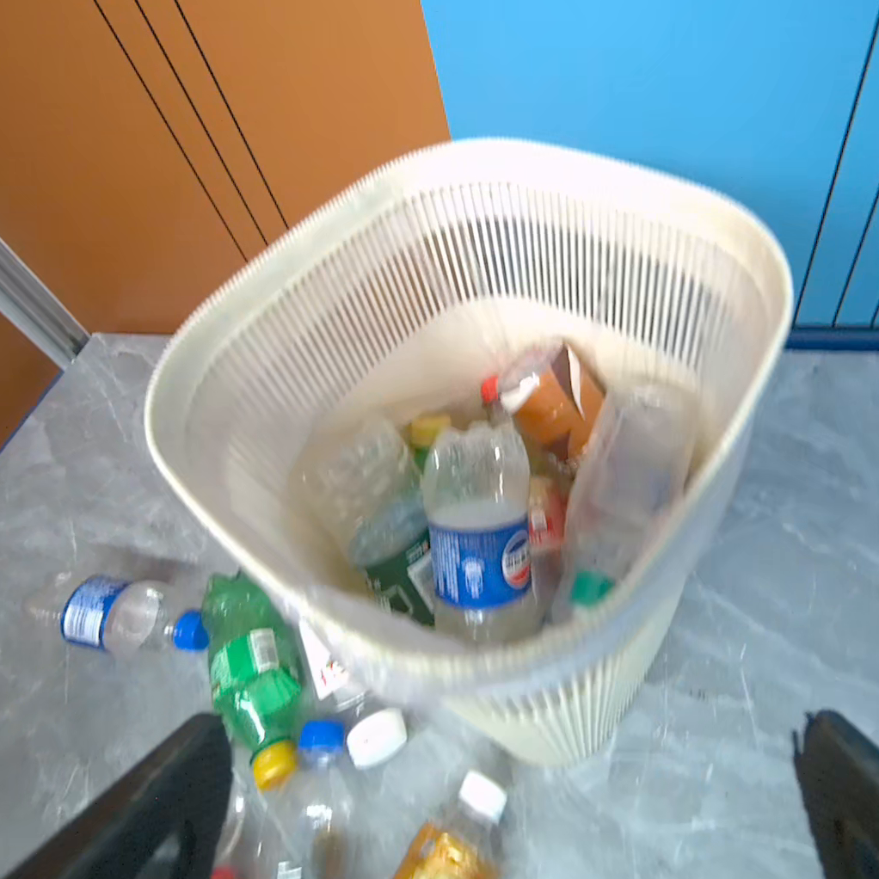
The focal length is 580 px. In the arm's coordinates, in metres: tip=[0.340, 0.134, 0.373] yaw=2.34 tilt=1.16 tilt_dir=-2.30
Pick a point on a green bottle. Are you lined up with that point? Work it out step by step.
Green bottle: at (254, 643)
Going straight down, the gripper lands at: (601, 873)
Offset right in the image ≈ -0.242 m
Offset up in the image ≈ 0.131 m
Image right, in the arm's axes = (cos(yaw), sin(yaw)) = (cos(2.34), sin(2.34)) = (-0.696, 0.718)
Image up, in the arm's axes = (-sin(yaw), cos(yaw)) = (-0.718, -0.696)
Move = offset right × image right + offset up × image up = -0.242 × (-0.696, 0.718) + 0.131 × (-0.718, -0.696) = (0.074, -0.265) m
Goal = tip + move = (0.340, 0.134) + (0.074, -0.265) = (0.414, -0.131) m
Distance to move = √(0.074² + (-0.265)²) = 0.275 m
Lined up (within 0.02 m)? 0.275 ≥ 0.02, so no
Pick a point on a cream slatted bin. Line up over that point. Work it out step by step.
Cream slatted bin: at (489, 245)
Going straight down, the gripper lands at: (601, 873)
Offset right in the image ≈ -0.030 m
Offset up in the image ≈ 0.302 m
Image right, in the arm's axes = (cos(yaw), sin(yaw)) = (cos(2.34), sin(2.34)) = (-0.696, 0.718)
Image up, in the arm's axes = (-sin(yaw), cos(yaw)) = (-0.718, -0.696)
Move = offset right × image right + offset up × image up = -0.030 × (-0.696, 0.718) + 0.302 × (-0.718, -0.696) = (-0.196, -0.232) m
Goal = tip + move = (0.340, 0.134) + (-0.196, -0.232) = (0.144, -0.098) m
Distance to move = √((-0.196)² + (-0.232)²) = 0.304 m
Lined up before moving (within 0.02 m)? 0.304 ≥ 0.02, so no
